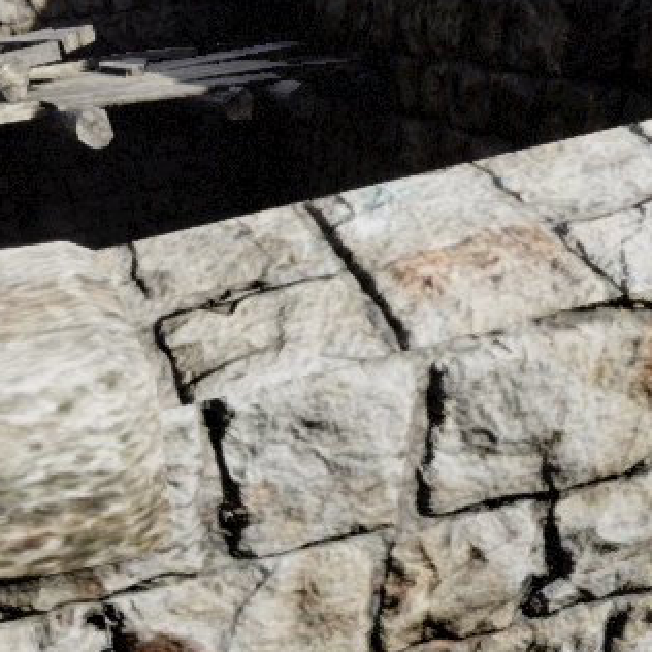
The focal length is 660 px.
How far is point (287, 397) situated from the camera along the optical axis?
4.26 ft

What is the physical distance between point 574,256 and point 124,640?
1.34 metres

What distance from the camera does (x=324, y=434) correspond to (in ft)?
4.49

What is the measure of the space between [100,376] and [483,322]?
0.78 metres

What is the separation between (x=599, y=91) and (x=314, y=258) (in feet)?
11.6

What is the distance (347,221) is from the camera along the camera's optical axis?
1.72m

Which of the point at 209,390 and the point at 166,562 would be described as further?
the point at 166,562

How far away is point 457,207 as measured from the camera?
5.77 feet

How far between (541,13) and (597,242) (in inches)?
149

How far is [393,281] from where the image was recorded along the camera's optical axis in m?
1.51

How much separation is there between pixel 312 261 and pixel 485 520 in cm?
77

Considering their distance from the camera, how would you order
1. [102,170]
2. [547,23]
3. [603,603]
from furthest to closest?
[102,170]
[547,23]
[603,603]

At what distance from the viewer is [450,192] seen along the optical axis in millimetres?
1819

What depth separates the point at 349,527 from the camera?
59.4 inches

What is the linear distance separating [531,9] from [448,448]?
4286mm

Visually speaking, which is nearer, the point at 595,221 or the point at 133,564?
the point at 133,564

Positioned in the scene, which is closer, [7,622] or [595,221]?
[7,622]

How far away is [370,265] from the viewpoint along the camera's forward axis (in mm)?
1560

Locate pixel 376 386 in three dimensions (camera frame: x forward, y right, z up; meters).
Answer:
(1.36, 0.09, -0.13)

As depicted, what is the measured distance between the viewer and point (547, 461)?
1.64m

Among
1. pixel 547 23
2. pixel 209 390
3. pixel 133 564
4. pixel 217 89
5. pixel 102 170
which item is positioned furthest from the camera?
pixel 102 170

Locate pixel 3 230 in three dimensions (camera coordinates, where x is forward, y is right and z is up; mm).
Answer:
(9325, -4773, 1385)

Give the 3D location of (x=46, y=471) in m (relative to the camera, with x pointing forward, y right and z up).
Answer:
(1.08, -0.50, -0.26)
